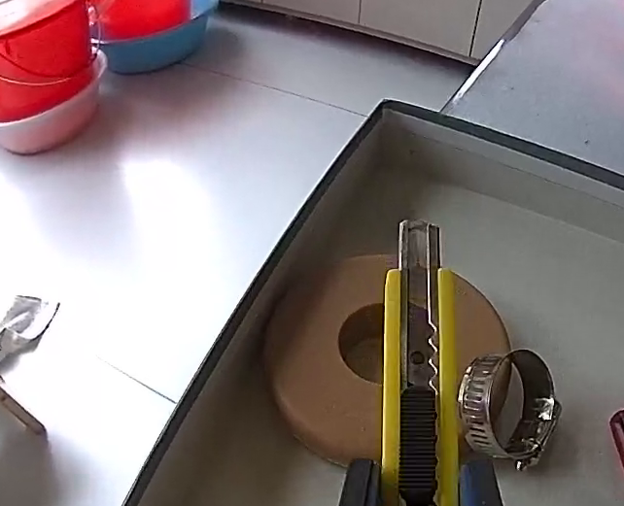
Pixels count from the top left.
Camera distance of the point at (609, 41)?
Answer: 416 millimetres
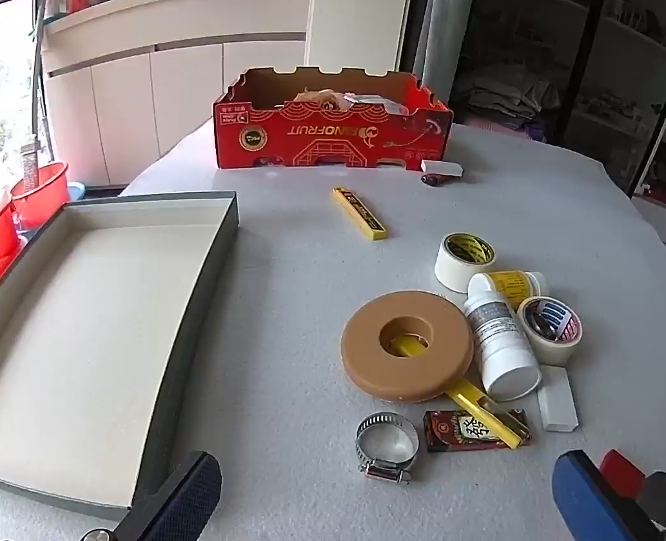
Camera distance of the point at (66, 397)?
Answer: 217 millimetres
